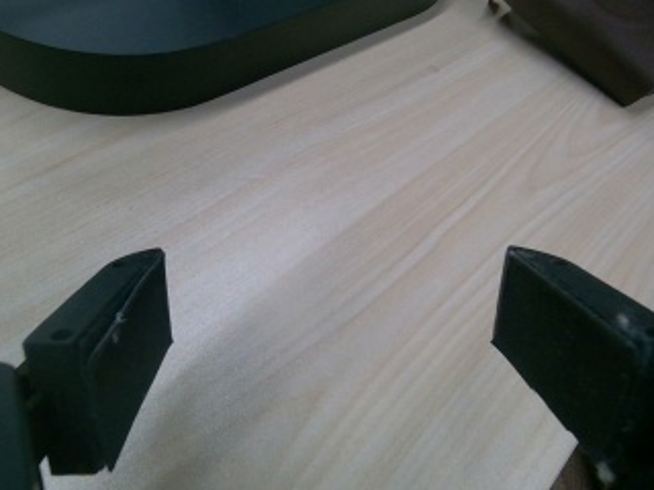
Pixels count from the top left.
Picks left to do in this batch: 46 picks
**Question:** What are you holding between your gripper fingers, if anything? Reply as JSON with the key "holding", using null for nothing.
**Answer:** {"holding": null}

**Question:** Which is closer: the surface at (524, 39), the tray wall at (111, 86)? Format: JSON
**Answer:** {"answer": "tray wall at (111, 86)"}

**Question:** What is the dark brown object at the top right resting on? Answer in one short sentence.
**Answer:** It is resting on the light wood-grain surface.

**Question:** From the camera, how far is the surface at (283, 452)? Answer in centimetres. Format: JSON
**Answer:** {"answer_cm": 12.9}

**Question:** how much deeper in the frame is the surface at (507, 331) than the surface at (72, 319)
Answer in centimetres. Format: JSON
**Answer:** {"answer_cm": 3.1}

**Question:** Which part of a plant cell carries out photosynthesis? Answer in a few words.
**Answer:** The chloroplasts.

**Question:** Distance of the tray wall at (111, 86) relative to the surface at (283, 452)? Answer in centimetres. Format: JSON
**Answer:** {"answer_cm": 14.0}

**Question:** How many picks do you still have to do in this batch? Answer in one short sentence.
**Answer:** I have 46 picks left to do in this batch.

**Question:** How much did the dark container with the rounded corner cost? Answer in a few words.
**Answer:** Can't tell from the photo.

